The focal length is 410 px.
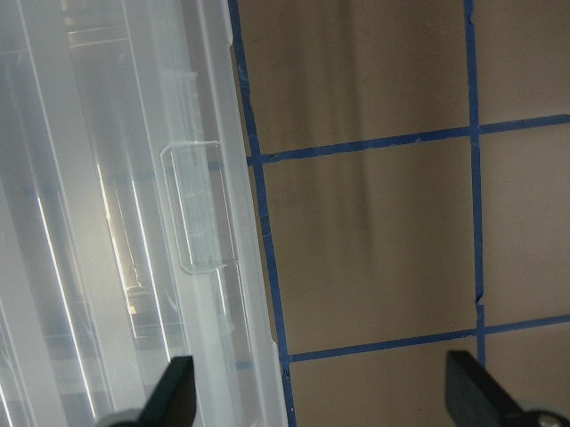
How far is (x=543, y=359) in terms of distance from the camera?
509 mm

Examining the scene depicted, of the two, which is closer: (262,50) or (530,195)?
(262,50)

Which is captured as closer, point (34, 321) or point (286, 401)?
point (34, 321)

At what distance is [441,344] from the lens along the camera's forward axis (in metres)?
0.499

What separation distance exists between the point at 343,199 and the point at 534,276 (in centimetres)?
24.8

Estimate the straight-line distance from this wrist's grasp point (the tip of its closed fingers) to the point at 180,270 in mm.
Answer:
290

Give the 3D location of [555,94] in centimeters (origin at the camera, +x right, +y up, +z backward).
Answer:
(28.5, 12.5, -44.0)

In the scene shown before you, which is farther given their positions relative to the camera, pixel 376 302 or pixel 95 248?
pixel 376 302

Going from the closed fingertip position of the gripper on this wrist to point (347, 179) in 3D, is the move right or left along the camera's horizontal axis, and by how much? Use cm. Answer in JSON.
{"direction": "right", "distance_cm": 5.2}

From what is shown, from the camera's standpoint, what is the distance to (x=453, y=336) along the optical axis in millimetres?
497

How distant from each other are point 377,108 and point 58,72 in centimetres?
31.1

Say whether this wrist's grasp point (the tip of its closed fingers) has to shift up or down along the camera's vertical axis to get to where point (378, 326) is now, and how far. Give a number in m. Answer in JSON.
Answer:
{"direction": "down", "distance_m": 0.077}

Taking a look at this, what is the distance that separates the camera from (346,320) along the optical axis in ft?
1.598

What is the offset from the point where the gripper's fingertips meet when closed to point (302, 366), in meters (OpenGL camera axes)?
(0.004, -0.128, -0.337)

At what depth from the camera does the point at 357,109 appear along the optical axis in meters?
0.436

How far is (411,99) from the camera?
436 millimetres

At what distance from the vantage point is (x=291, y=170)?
17.61 inches

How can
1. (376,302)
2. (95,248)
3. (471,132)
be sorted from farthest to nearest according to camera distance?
(376,302) > (471,132) > (95,248)

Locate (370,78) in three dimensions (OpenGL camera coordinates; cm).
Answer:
(8.3, 13.8, -43.1)

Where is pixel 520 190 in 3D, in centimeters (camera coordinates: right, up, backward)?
(25.8, 2.2, -46.1)

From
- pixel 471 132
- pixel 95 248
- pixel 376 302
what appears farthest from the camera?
pixel 376 302

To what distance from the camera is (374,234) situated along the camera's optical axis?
466mm

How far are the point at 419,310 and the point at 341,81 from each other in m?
0.278

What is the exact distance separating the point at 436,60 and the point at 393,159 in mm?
111

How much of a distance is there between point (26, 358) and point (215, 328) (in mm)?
195

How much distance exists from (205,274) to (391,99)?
0.876ft

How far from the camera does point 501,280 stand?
0.483 metres
